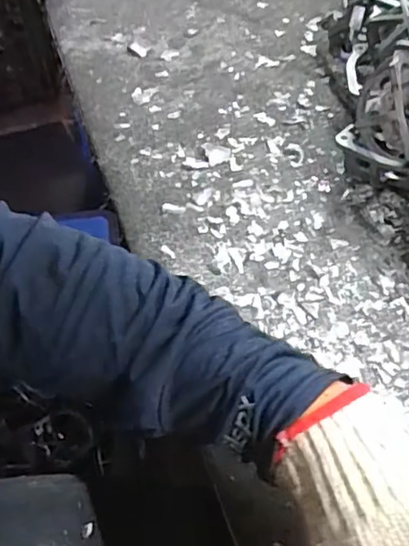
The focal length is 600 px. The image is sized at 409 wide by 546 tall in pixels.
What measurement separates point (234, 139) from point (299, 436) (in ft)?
1.099

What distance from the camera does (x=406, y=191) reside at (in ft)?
1.600

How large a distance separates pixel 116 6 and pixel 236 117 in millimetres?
245

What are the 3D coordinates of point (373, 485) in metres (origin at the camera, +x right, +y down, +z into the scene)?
(0.071, 0.089, 0.248)

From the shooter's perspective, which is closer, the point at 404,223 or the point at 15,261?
the point at 15,261

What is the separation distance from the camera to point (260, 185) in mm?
502

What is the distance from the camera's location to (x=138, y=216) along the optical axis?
484 millimetres

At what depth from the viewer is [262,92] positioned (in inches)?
22.96

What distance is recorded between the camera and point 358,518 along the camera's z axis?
243 mm

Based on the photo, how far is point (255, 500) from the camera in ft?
1.108

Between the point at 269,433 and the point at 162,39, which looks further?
the point at 162,39

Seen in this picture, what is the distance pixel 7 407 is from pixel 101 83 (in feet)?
2.029

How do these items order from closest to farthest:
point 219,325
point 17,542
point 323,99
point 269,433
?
point 269,433 → point 219,325 → point 17,542 → point 323,99

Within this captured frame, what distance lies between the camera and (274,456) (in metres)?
0.272

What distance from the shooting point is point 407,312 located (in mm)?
414

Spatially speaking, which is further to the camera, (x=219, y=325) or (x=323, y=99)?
(x=323, y=99)

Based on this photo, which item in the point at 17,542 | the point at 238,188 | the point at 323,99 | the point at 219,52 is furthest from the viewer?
the point at 219,52

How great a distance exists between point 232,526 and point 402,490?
0.388 feet

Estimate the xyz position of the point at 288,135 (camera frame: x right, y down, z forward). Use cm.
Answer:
(7.6, -12.3, 54.4)

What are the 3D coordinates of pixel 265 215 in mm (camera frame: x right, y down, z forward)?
(49, -46, 480)

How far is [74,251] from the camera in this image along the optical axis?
1.056 feet

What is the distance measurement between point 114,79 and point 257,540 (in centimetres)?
45.6

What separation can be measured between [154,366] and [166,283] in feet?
0.152
